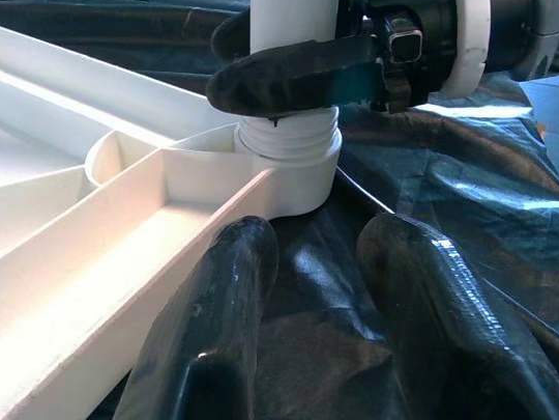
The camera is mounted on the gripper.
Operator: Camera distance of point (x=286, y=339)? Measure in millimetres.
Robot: 157mm
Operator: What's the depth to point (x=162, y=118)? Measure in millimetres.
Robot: 243mm
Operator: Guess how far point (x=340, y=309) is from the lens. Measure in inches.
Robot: 6.6in
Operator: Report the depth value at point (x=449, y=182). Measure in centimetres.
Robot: 23.9cm
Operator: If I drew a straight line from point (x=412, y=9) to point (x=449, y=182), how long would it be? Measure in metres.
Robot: 0.112m
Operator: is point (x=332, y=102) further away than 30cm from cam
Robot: no
